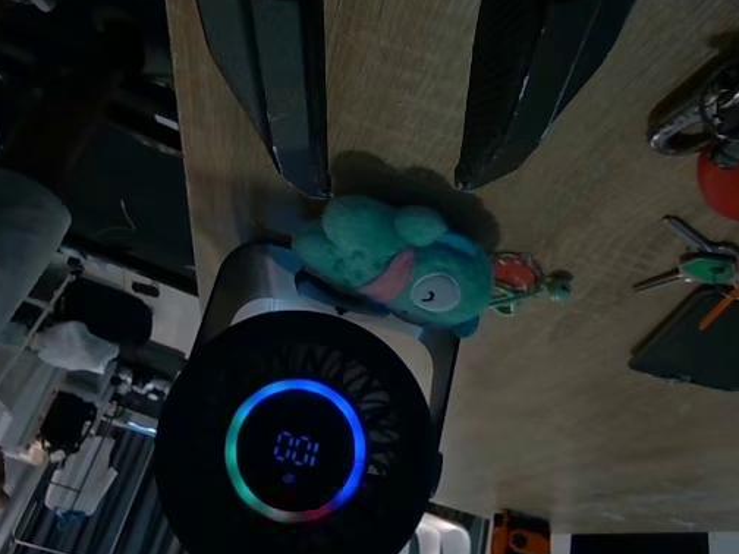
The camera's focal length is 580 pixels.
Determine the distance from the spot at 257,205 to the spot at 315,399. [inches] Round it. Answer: 4 inches
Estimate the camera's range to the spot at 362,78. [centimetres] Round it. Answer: 21 centimetres
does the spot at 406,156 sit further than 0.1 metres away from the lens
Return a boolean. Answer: true
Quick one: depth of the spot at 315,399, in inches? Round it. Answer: 11 inches
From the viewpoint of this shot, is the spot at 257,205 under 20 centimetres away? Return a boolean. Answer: false
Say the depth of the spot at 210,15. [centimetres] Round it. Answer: 7 centimetres
